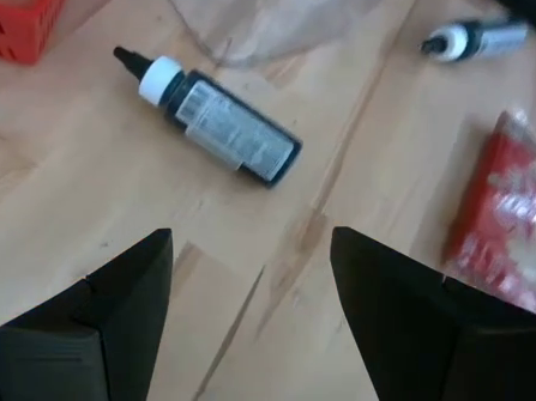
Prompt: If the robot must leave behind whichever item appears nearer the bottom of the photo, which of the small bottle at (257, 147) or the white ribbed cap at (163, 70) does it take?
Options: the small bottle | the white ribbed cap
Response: the white ribbed cap

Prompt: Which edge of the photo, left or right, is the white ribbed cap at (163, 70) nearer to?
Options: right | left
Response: left

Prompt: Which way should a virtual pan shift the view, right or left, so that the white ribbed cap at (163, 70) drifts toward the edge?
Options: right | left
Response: right

